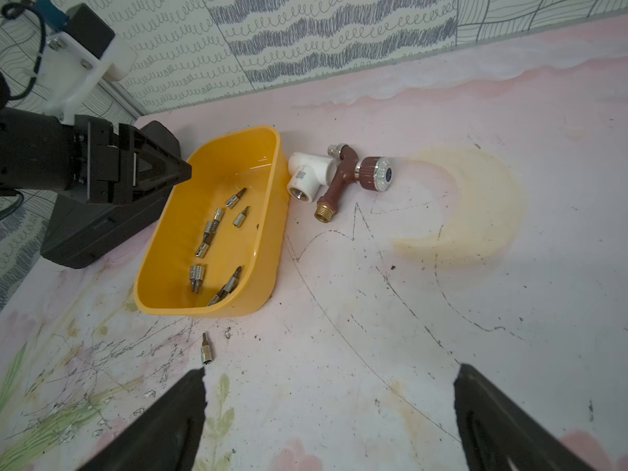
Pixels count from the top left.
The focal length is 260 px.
what sideways move puts the gripper in line with the yellow box at <240, 161> in cm?
Answer: left by 14.0
fingertips—the brown tap fitting at <371, 170> distance in cm?
Answer: 24.2
Along the approach axis only, how far from the fingertips to the yellow box at <240, 161> in cm?
Answer: 35.6
